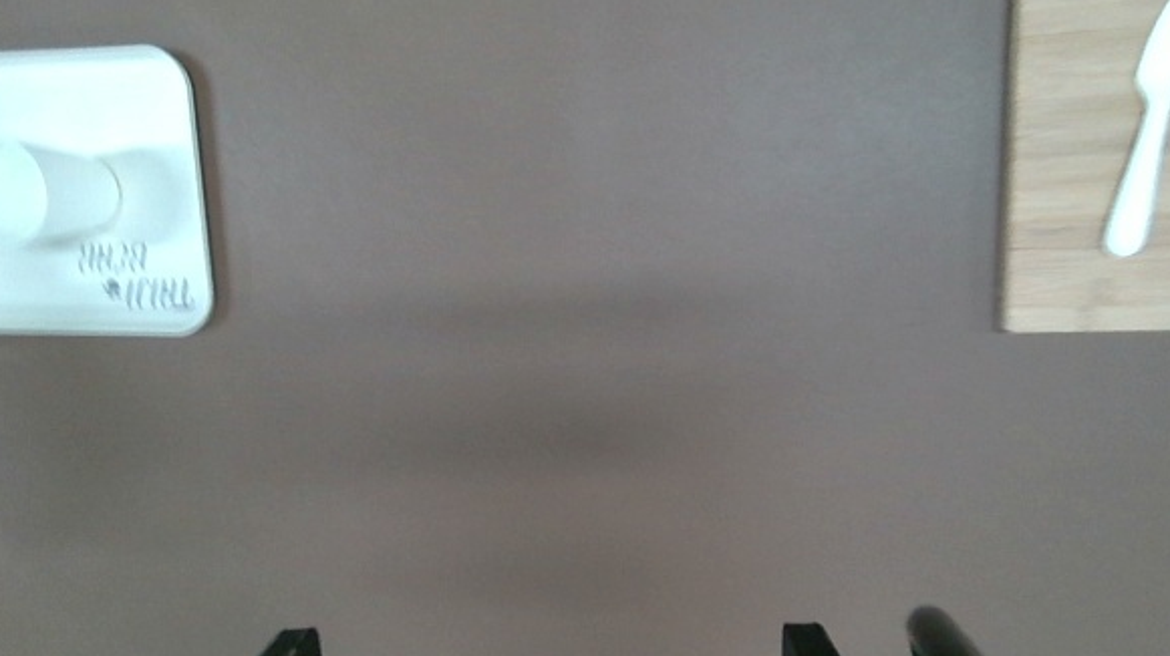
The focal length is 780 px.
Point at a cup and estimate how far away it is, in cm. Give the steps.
Pixel: (19, 194)
Edges: (37, 147), (37, 242)
Span in the image = 242 - 147 = 95 px
Real span ~ 6.7 cm
Depth = focal length * real span / span in the image = 780 * 6.7 / 95 = 55.0 cm
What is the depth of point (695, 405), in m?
0.570
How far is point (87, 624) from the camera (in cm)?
70.9
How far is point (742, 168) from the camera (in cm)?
53.2
